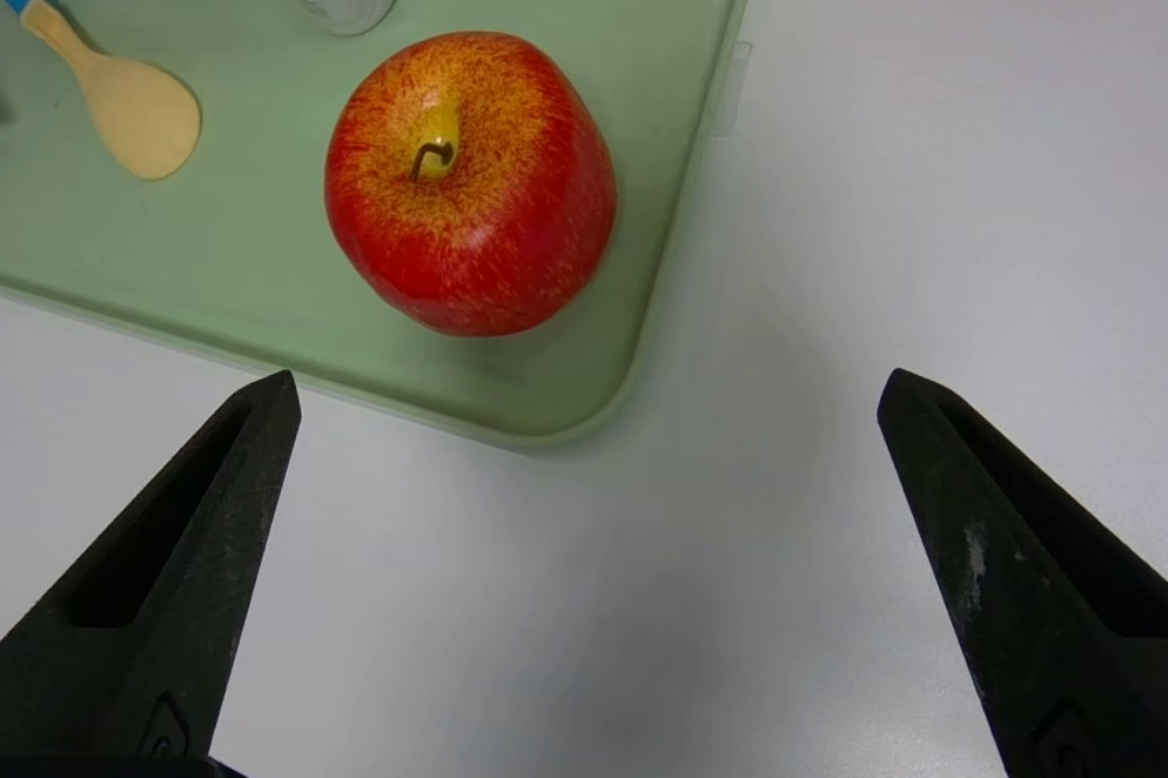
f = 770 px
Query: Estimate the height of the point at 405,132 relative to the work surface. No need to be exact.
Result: Its height is 0.07m.
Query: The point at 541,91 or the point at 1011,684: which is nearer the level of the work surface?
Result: It's the point at 541,91.
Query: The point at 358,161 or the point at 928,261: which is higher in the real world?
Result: It's the point at 358,161.
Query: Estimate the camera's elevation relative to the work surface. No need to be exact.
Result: The camera is at 0.23m.
